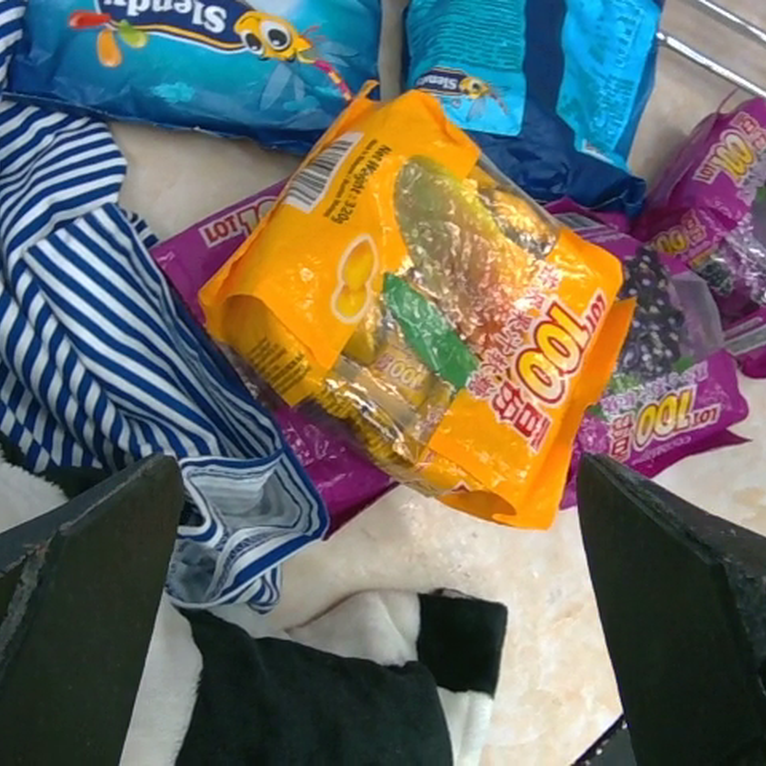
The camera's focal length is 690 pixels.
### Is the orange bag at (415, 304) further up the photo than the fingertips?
Yes.

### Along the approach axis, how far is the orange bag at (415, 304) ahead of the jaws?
12.8 centimeters.

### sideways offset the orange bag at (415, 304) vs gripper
Right 1.5 centimeters.

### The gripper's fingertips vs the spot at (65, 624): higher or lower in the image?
Higher.

